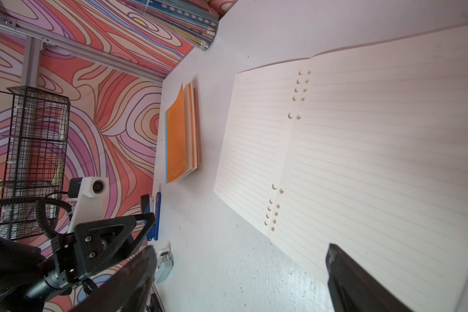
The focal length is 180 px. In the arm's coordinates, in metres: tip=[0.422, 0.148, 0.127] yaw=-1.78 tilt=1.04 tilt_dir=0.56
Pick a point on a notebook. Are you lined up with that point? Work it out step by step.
Notebook: pixel (183, 156)
Where the gripper would land if it went straight down: (335, 230)
Offset right in the image ~ -0.330 m
Offset up in the image ~ 0.113 m
Image right, in the arm's axes = (cos(yaw), sin(yaw)) = (cos(-1.78), sin(-1.78)) = (-0.208, -0.978)
Image up, in the arm's axes = (-sin(yaw), cos(yaw)) = (0.978, -0.208)
Move = offset right * image right + offset up * image up = -0.330 * (-0.208, -0.978) + 0.113 * (0.978, -0.208) = (0.179, 0.299) m
Target = tip + move = (0.422, 0.148) + (0.179, 0.299) = (0.601, 0.447) m
Length of the move = sqrt(0.179**2 + 0.299**2) = 0.348 m
Lined up (within 0.02 m)? 0.348 >= 0.02, so no
